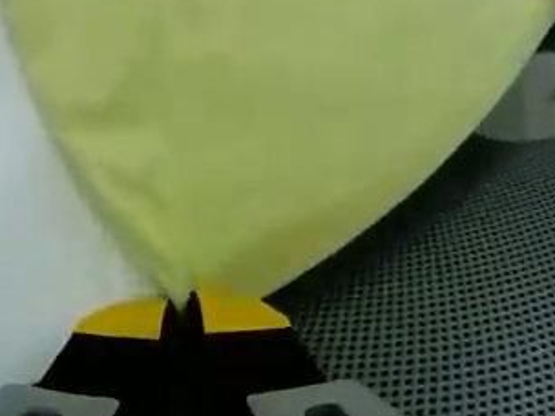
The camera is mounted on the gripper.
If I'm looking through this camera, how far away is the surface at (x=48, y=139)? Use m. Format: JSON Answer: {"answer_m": 0.108}
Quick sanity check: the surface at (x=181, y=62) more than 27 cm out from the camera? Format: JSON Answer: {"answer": false}
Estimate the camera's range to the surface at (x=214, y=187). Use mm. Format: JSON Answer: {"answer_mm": 125}
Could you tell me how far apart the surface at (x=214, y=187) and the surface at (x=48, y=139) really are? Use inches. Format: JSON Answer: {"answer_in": 2.3}
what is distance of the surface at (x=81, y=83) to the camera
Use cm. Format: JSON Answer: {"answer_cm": 10.5}
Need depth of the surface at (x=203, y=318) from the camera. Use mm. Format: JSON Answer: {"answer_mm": 99}
